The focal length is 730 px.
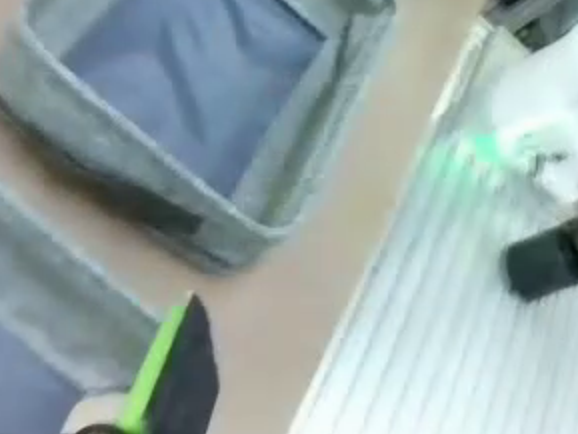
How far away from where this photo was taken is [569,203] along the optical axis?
971 mm

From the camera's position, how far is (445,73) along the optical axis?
27.82 inches

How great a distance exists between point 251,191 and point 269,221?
0.137ft

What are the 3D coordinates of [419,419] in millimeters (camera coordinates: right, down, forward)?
(132, 215, 736)

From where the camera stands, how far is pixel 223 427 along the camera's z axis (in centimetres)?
47.3

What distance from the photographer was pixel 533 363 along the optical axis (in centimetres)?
85.5

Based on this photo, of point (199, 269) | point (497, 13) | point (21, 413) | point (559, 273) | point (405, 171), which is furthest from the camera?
point (497, 13)

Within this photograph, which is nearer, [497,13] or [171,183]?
[171,183]

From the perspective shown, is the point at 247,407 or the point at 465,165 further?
the point at 465,165

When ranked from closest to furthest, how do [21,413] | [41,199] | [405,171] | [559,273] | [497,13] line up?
[21,413] < [41,199] < [405,171] < [559,273] < [497,13]

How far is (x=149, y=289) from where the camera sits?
47.7cm

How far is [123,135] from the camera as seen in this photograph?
0.407 metres

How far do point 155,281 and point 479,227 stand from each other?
0.509m

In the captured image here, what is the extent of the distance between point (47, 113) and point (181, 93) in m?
0.135

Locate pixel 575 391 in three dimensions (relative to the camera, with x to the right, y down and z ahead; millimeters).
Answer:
(367, 237, 884)

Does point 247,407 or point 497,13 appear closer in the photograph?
point 247,407

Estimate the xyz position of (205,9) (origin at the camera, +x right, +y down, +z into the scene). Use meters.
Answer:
(-0.069, -0.165, 0.562)

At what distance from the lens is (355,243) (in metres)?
0.579

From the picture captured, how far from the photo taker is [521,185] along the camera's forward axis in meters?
0.932

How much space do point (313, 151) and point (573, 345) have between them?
0.587m

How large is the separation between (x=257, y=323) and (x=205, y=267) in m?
0.055

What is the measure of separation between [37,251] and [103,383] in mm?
93

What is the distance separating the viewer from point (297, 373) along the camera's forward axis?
20.33 inches
